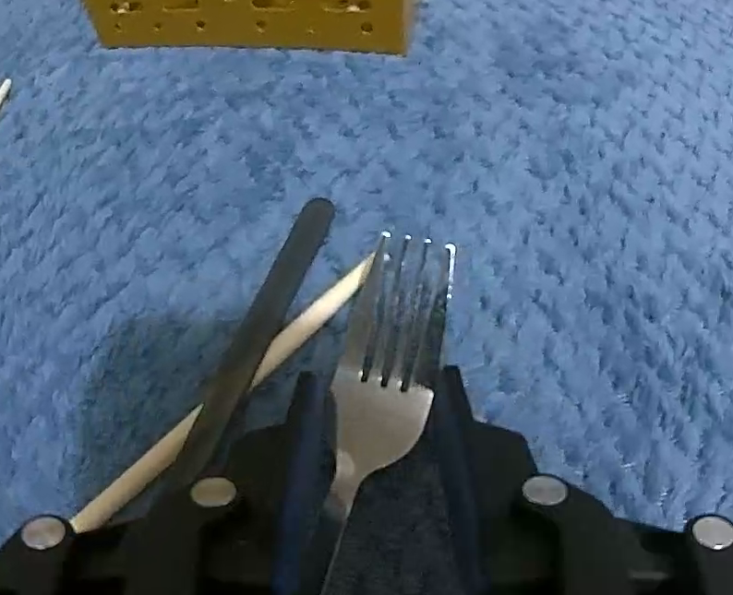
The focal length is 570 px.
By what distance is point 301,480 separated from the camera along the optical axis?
0.281 ft

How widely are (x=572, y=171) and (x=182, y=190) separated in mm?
126

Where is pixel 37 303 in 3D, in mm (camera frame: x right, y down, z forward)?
(-102, 4, 155)

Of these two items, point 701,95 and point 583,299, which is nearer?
point 583,299

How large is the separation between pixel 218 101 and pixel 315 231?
79 millimetres

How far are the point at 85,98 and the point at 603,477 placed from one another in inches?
9.14

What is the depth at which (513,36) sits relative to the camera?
0.212 metres

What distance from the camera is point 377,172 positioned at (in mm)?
174

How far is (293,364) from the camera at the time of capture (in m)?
0.140

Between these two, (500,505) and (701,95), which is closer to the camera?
(500,505)

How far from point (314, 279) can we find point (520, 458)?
81mm

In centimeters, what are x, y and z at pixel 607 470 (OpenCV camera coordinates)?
(5.6, 4.2, 12.1)

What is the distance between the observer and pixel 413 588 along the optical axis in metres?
0.111

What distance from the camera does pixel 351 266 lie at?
0.511ft

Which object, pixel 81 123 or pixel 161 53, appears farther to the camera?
pixel 161 53

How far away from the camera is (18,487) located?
0.409ft

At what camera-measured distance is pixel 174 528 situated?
0.231 ft
